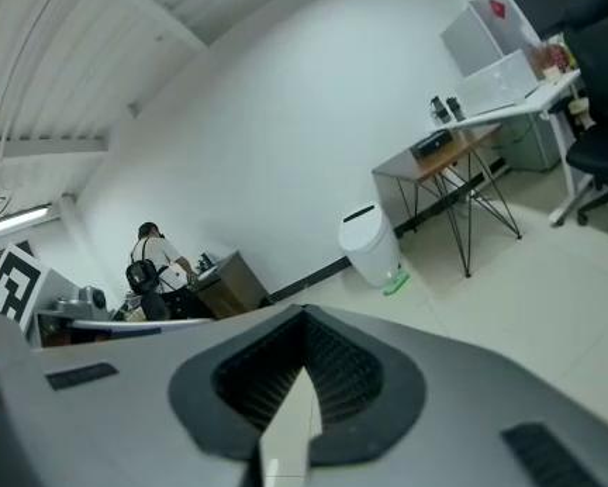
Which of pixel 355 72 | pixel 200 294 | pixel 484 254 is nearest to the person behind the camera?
pixel 484 254

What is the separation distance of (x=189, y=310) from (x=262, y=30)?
2.64 m

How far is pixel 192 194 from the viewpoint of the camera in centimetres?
207.9

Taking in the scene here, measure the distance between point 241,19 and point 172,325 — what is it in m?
2.58

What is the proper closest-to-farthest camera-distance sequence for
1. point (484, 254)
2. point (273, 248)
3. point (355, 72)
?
point (484, 254) < point (355, 72) < point (273, 248)

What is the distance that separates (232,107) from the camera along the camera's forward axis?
1704 millimetres

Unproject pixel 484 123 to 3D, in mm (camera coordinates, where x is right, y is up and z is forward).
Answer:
(1194, 727, 992)

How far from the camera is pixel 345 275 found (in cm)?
208.9

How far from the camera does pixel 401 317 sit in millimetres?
1266

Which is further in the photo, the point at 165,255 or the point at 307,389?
the point at 165,255

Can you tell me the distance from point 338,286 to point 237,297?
0.94 m

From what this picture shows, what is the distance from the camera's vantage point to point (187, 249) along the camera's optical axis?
7.683 ft

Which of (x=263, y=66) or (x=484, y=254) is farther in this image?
(x=263, y=66)

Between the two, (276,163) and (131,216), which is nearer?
(276,163)

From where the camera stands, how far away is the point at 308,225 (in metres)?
2.07

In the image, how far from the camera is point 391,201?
75.15 inches

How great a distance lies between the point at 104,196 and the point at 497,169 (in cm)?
469.2

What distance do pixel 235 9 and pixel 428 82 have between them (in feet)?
6.56

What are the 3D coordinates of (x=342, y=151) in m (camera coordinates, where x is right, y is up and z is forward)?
(0.354, 0.823, 1.776)

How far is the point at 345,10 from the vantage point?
1240mm

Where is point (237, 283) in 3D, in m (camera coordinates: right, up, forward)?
(-0.638, -0.396, 2.020)

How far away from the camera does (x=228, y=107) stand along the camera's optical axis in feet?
5.60

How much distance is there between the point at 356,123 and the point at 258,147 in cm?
94.3
